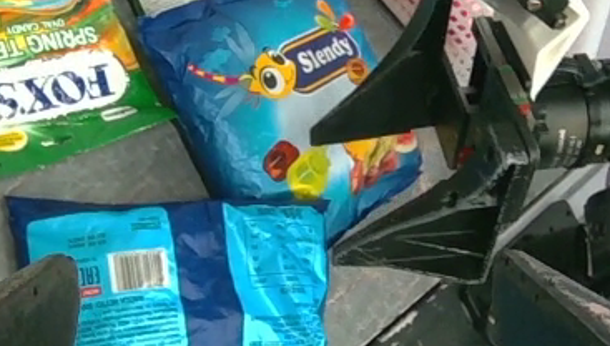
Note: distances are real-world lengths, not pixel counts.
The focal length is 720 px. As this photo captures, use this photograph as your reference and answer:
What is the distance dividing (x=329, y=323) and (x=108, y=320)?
0.183m

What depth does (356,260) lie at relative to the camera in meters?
0.386

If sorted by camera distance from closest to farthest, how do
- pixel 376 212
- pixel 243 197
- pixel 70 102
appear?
pixel 70 102 → pixel 243 197 → pixel 376 212

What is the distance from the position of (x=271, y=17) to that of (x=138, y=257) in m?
0.199

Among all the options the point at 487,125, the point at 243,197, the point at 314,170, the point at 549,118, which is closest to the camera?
the point at 487,125

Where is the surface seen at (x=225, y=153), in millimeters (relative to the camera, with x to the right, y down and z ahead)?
(-51, -12, 456)

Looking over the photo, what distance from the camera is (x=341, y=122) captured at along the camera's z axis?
1.443ft

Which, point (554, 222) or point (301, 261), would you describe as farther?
point (554, 222)

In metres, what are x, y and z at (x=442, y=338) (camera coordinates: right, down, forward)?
(0.108, 0.130, 0.569)

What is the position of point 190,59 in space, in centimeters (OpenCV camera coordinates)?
(-7.2, -7.1, 45.0)

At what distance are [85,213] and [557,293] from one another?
32.7 centimetres

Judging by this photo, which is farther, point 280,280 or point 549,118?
point 280,280

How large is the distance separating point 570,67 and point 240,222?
0.204m

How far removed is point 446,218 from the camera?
14.08 inches

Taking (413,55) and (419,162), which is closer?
(413,55)

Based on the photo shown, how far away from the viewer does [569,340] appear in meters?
0.106

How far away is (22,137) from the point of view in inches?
15.84

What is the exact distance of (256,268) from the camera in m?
0.429

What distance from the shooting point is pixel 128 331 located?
1.225ft

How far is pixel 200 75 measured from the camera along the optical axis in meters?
0.452

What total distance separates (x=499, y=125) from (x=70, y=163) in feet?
0.822

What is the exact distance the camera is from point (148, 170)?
1.506 feet

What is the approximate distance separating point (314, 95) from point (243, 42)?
0.063 meters
